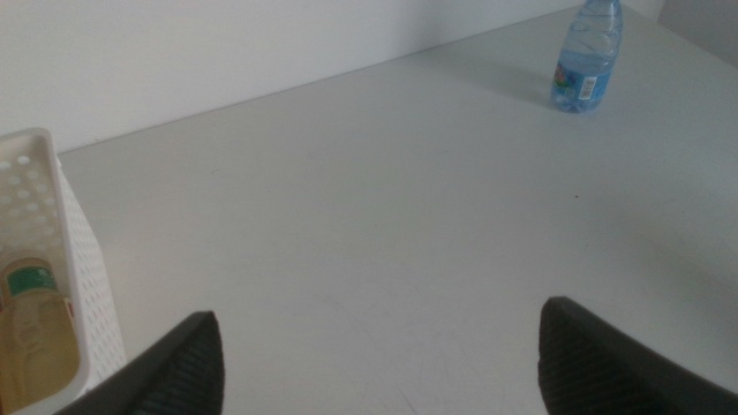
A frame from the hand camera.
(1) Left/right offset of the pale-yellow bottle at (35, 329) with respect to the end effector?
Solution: Around 247 mm to the left.
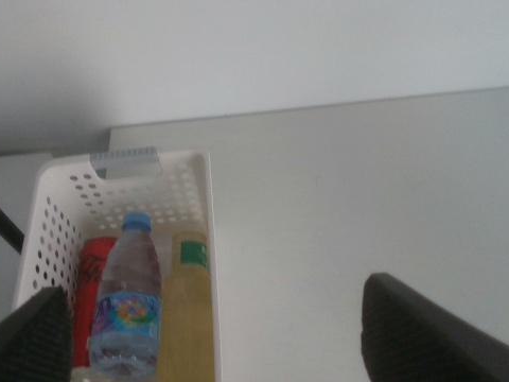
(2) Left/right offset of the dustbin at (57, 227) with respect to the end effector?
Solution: Around 158 mm to the left.
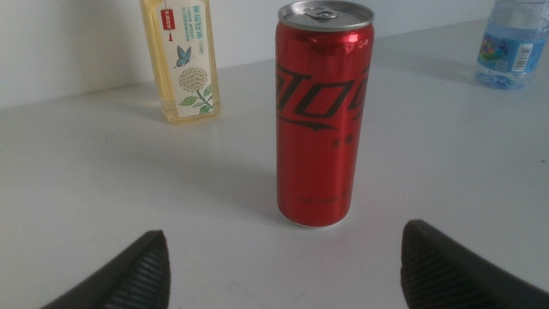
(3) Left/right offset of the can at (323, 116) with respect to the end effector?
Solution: Around 25 mm to the right.
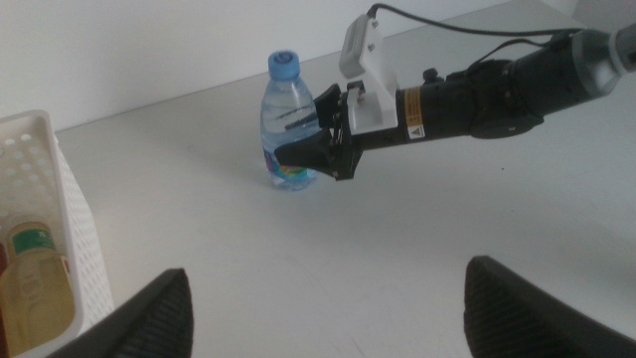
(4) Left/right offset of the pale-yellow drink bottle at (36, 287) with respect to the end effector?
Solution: Around 241 mm to the left.
